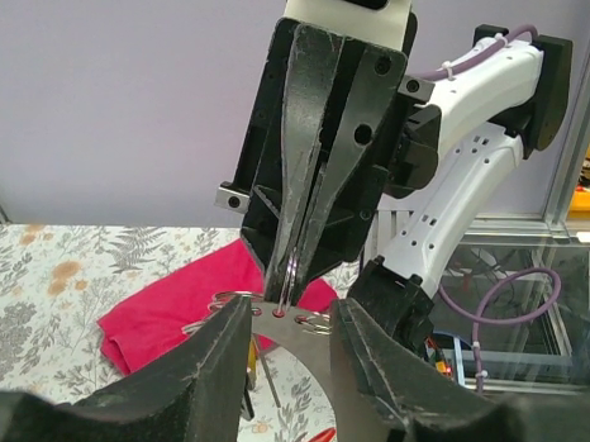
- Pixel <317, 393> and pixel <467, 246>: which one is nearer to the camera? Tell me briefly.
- Should be pixel <317, 393>.
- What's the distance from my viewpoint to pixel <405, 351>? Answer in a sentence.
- Pixel <405, 351> sits about 99 millimetres away.
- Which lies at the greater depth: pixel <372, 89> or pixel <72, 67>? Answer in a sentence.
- Pixel <72, 67> is the more distant one.
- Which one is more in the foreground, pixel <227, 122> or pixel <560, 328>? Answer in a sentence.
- Pixel <560, 328> is nearer.
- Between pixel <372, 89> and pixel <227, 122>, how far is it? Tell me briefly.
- Roughly 607 millimetres.
